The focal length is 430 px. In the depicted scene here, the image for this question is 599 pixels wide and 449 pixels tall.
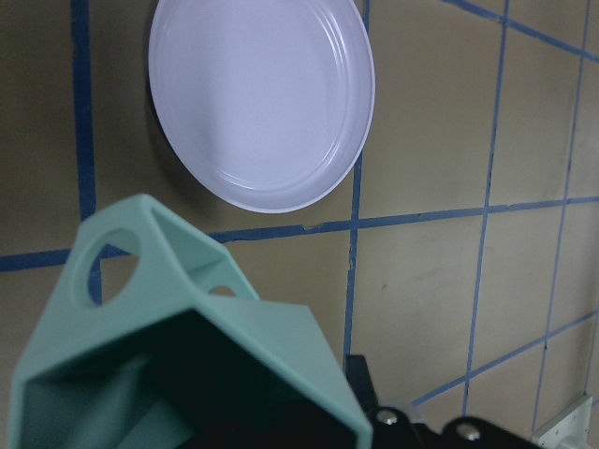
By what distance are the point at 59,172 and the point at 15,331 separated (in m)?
0.102

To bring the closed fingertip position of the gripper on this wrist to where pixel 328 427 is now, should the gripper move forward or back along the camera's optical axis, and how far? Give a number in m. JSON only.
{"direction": "back", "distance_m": 0.049}

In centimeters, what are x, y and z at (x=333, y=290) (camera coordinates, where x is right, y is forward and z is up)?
(3.1, 43.2, -6.4)

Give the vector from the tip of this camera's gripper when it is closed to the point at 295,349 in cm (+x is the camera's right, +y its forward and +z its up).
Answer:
(-1.4, -3.6, 2.2)

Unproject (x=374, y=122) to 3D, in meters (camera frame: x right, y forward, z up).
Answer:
(0.072, 0.429, 0.103)

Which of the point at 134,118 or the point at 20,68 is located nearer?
the point at 20,68

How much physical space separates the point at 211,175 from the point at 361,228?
18.4 centimetres

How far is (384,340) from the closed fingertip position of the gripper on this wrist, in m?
0.349

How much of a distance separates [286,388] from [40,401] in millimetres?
62

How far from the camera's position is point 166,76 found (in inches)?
11.18

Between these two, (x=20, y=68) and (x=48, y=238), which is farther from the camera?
(x=48, y=238)

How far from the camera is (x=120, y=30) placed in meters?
0.276

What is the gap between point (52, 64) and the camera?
25.7cm

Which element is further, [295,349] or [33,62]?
[33,62]

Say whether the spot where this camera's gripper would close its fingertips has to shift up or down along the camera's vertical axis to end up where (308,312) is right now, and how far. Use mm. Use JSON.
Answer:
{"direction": "up", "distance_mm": 22}

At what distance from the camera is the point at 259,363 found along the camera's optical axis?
0.397ft

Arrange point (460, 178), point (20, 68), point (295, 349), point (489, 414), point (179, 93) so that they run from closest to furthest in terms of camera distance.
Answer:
point (295, 349), point (20, 68), point (179, 93), point (460, 178), point (489, 414)

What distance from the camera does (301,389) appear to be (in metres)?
0.109

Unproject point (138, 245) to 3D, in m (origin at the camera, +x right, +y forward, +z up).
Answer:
(-0.046, 0.122, -0.005)

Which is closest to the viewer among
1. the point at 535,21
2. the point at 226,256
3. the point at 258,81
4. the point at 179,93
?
the point at 226,256

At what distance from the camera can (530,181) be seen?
2.121 feet

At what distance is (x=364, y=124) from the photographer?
1.272 feet

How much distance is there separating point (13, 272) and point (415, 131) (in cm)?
38.4

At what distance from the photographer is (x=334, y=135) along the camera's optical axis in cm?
38.7

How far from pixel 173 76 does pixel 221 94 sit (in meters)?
0.040

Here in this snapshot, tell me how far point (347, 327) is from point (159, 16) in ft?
1.080

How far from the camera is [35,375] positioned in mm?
102
